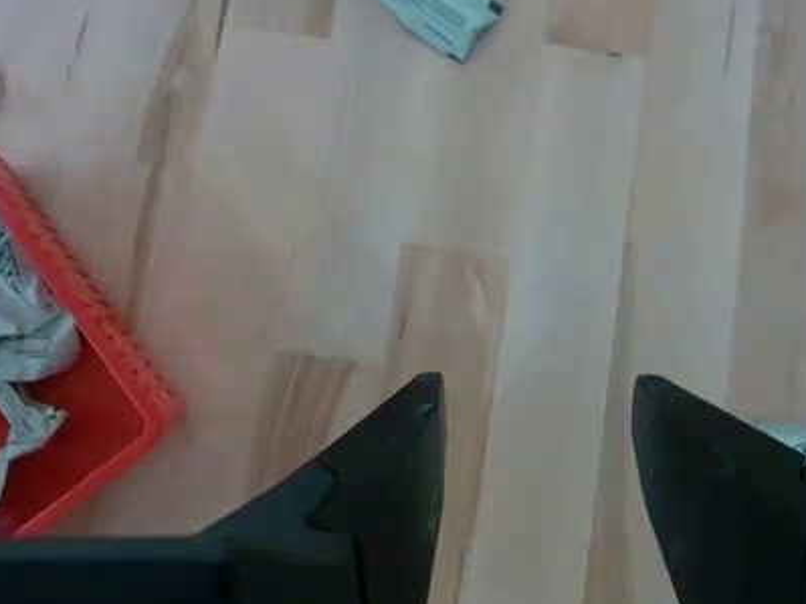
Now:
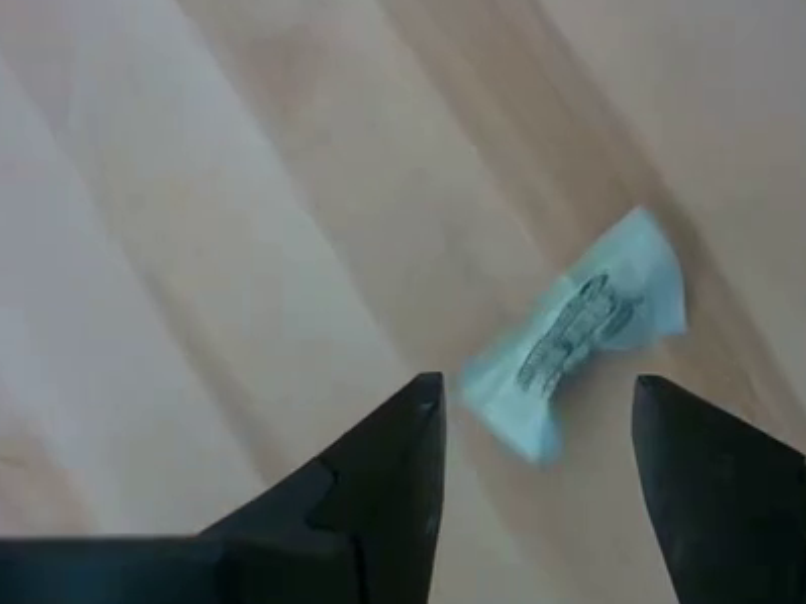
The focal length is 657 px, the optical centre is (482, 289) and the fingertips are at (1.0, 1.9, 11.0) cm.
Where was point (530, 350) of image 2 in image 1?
[799, 443]
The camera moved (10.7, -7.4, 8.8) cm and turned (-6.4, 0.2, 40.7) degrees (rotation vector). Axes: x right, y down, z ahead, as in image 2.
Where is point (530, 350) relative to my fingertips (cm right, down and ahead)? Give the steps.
Match in image 1: (799, 443)
Lens distortion: small
Without the rotation = (799, 443) rotated by (6.4, -0.2, -40.7) degrees = (795, 132)
Disparity in x = 795 − 530 = 265 px
Pixels from centre = 795 − 482 = 313 px
Depth = (focal length × move right − pixels from centre × move ahead) ÷ disparity = (657 × 10.7 − 313 × 8.8) ÷ 265 = (7029.9 − 2754.4) ÷ 265 = 4275.5 ÷ 265 = 16.1 cm
Right of the camera = (x − centre x) × depth ÷ focal length = (530 − 482) × 16.1 ÷ 657 = 1.2 cm
Down from the camera = (y − centre y) × depth ÷ focal length = (350 − 289) × 16.1 ÷ 657 = 1.5 cm
From the fingertips = (right, down, depth) − fingertips = (1.2, 1.5, 16.1) − (1.0, 1.9, 11.0) = (0.2, -0.4, 5.1) cm
Is that point where the fingertips would close? no
